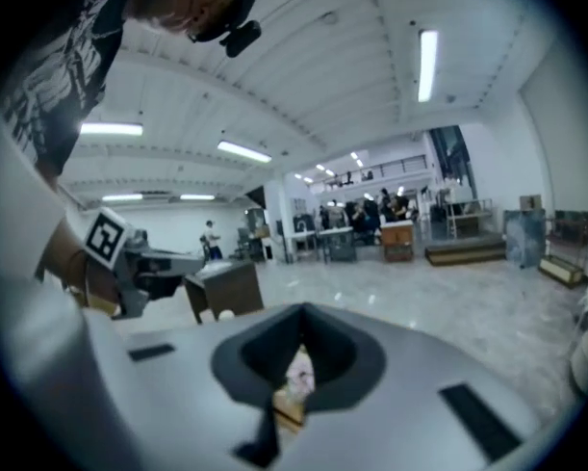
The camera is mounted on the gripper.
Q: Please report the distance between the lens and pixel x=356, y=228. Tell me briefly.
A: Roughly 346 cm.
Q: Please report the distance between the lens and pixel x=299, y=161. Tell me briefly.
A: Roughly 367 cm.
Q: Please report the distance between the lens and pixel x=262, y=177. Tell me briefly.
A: Roughly 449 cm.
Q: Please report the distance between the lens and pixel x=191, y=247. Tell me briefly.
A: Roughly 503 cm.
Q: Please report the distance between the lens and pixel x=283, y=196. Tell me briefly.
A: Roughly 419 cm.
